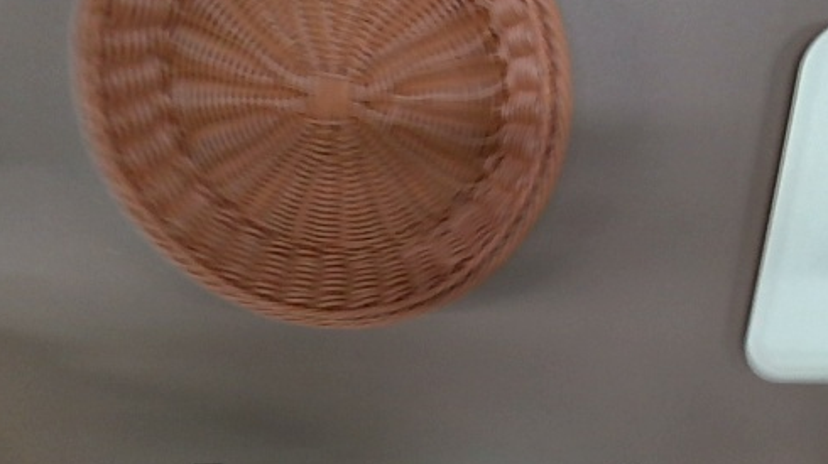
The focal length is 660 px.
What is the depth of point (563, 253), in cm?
48.5
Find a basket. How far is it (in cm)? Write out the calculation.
Location: (323, 59)
Edge pixels: (78, 90), (568, 90)
Size in the image = 568 - 78 = 490 px
Real size ≈ 29.1 cm
Depth = focal length * real size / size in the image = 660 * 29.1 / 490 = 39.2 cm
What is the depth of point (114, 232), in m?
0.475
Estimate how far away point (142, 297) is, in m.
0.494
